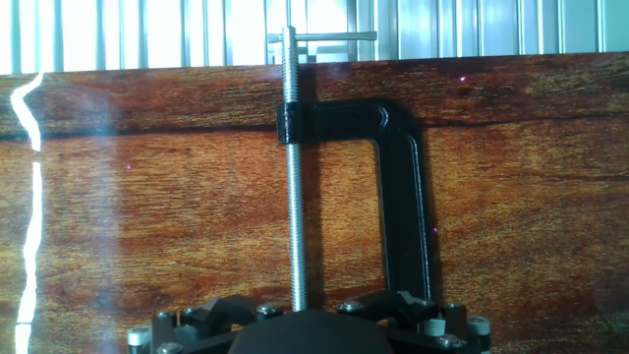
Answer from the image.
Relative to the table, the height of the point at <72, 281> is 0 cm.
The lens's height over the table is 43 cm.
